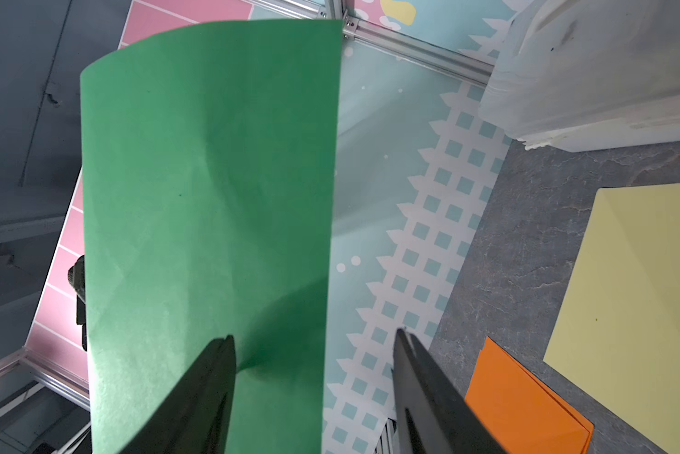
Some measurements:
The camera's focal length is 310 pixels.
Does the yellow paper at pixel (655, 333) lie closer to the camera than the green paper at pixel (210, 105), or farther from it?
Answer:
farther
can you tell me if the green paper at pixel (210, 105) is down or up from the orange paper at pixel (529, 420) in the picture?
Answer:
up
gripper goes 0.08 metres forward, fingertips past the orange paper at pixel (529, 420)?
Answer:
No
